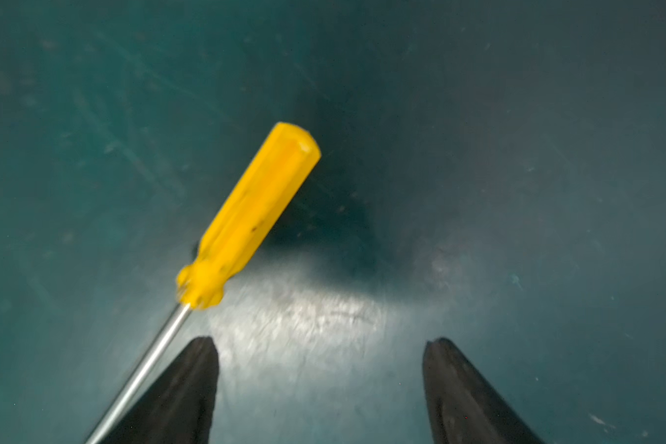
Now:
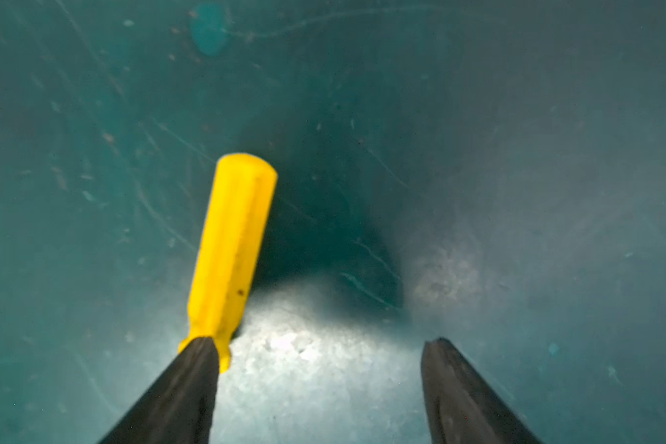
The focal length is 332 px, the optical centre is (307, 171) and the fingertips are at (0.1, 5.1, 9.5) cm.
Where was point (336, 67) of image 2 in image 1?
out of view
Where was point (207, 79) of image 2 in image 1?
out of view
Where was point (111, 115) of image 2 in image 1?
[50, 23]
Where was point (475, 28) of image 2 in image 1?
out of view
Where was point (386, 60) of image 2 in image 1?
out of view
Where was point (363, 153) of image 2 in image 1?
[288, 66]
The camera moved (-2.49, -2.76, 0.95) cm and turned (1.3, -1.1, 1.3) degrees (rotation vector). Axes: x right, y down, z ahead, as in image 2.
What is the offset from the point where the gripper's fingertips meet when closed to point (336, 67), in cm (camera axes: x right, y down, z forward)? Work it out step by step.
In image 1: out of view, so can't triangulate
Estimated depth ≈ 11.2 cm
Right of the camera ≈ 1.0 cm
Down from the camera ≈ -3.3 cm
Offset = (right, down, depth) − fingertips = (1.0, -3.3, 11.2) − (0.1, 5.1, 9.5) = (0.9, -8.4, 1.7) cm
Would closing now pinch that exact spot? no
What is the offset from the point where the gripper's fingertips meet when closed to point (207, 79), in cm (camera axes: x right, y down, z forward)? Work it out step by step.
In image 1: out of view, so can't triangulate
Estimated depth ≈ 11.3 cm
Right of the camera ≈ -3.4 cm
Down from the camera ≈ -2.9 cm
Offset = (right, down, depth) − fingertips = (-3.4, -2.9, 11.3) − (0.1, 5.1, 9.5) = (-3.5, -8.0, 1.8) cm
Would closing now pinch that exact spot? no
